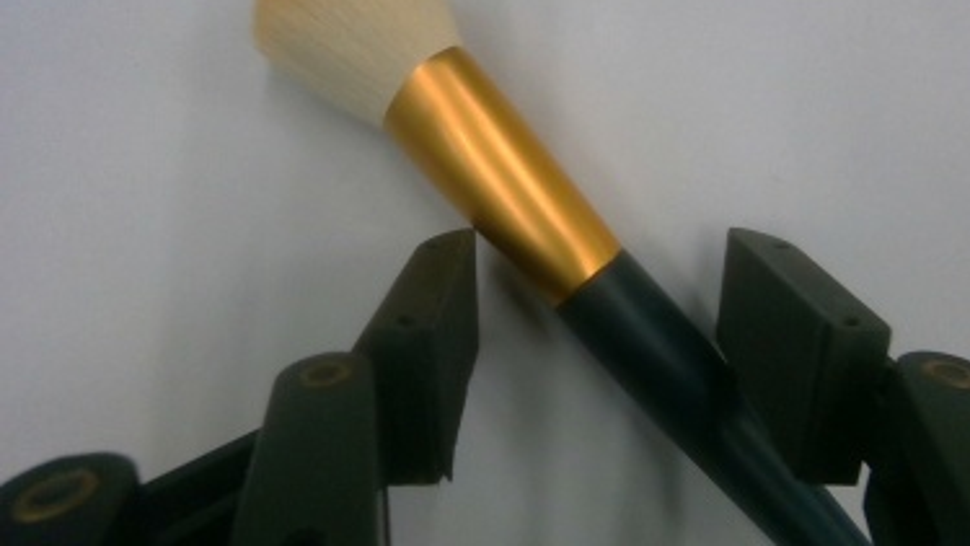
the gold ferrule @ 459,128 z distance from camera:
9 centimetres.
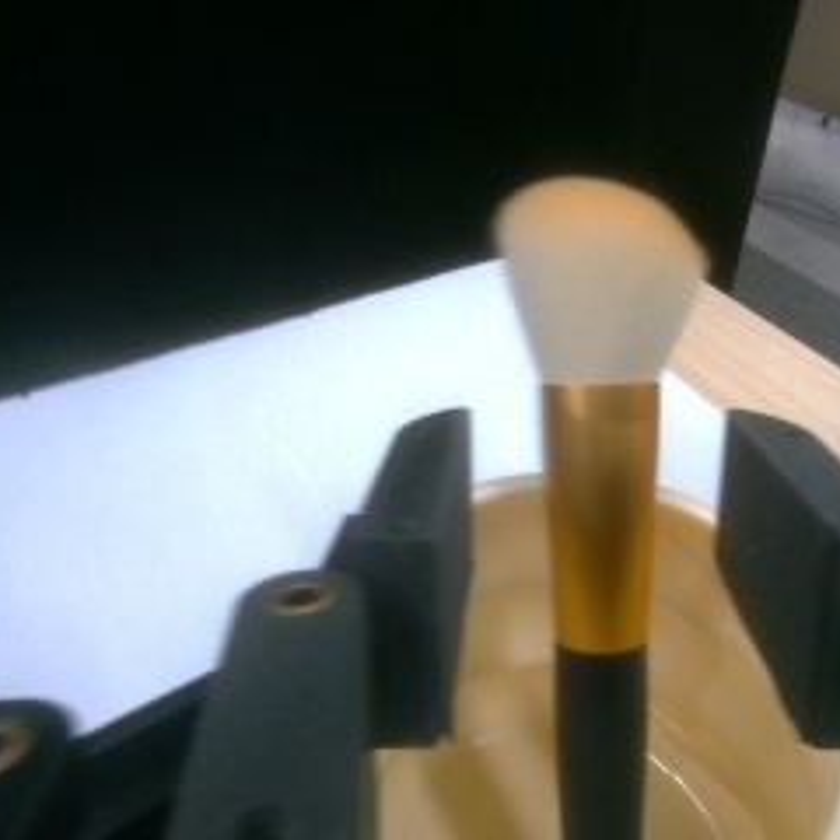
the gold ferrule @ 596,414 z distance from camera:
9 centimetres.
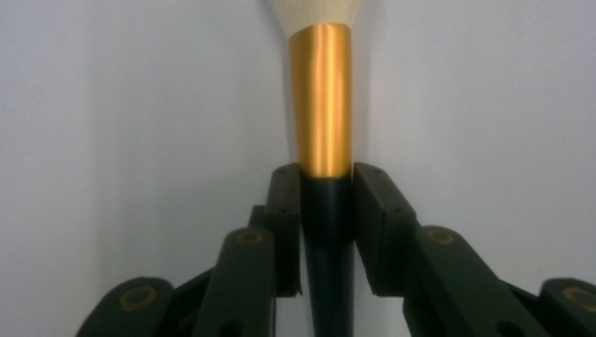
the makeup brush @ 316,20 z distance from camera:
9 centimetres.
